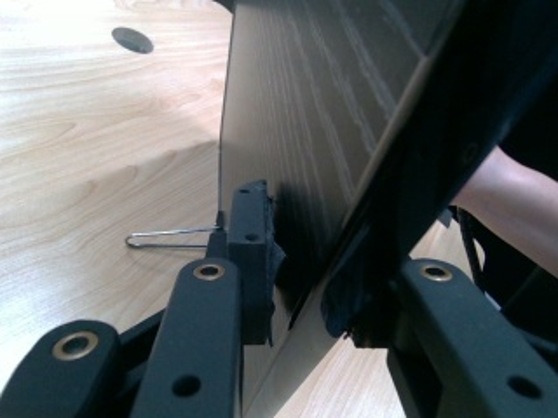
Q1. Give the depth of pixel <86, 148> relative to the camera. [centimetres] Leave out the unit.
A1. 31.1

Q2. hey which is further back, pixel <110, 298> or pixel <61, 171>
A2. pixel <61, 171>

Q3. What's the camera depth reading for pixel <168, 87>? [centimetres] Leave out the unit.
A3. 42.1

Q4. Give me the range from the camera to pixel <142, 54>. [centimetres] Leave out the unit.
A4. 43.4

